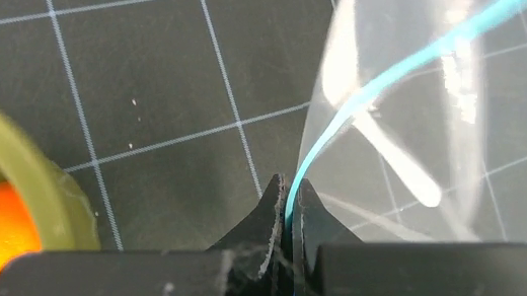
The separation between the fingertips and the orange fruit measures 0.128 m.
